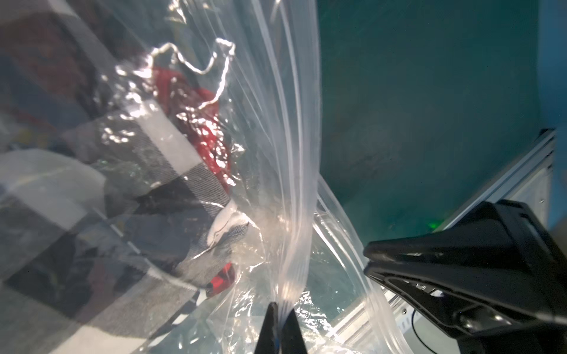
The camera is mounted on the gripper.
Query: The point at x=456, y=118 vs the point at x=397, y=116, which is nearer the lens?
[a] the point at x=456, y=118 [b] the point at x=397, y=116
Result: [b]
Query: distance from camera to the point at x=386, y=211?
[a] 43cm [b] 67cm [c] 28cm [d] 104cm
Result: [c]
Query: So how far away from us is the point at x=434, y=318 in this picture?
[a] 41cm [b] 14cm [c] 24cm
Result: [b]
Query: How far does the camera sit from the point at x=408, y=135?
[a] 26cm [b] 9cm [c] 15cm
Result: [a]
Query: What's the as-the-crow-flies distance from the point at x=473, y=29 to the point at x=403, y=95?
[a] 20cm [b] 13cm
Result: [b]
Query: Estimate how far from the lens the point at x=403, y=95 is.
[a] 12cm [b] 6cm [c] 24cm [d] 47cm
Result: [c]
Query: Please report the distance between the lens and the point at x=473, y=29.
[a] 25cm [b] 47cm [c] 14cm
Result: [a]
